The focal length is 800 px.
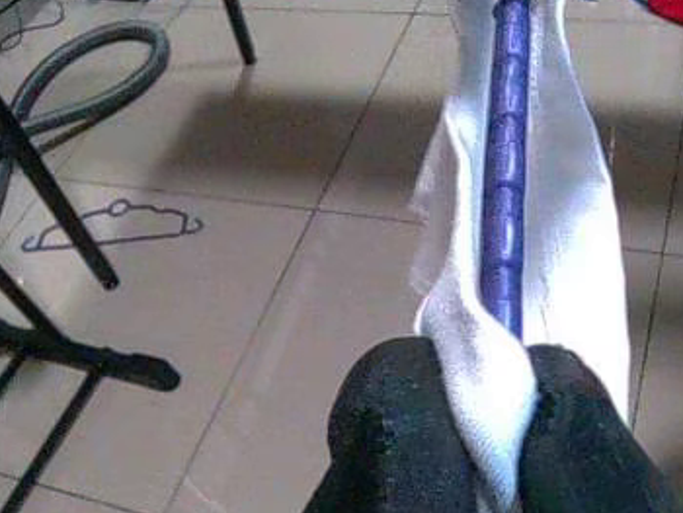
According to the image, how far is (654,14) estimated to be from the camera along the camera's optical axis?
1.419 m

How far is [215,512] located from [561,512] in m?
1.000

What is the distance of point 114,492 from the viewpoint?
3.418 feet

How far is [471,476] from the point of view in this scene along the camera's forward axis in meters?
0.067

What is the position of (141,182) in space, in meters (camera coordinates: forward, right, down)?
(1.423, -0.345, -0.127)

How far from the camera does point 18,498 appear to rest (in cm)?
105.9

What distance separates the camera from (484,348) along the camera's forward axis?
0.245ft

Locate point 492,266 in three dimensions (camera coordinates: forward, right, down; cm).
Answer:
(8.7, 1.7, 0.1)

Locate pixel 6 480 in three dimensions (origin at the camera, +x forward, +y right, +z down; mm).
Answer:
(1081, -449, 304)

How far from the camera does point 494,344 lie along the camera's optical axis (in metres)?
0.075

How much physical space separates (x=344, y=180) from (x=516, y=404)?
1.264 metres

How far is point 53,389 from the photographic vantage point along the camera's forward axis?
116.0 centimetres

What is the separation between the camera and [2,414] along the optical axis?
3.781ft

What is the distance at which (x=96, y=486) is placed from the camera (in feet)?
3.448
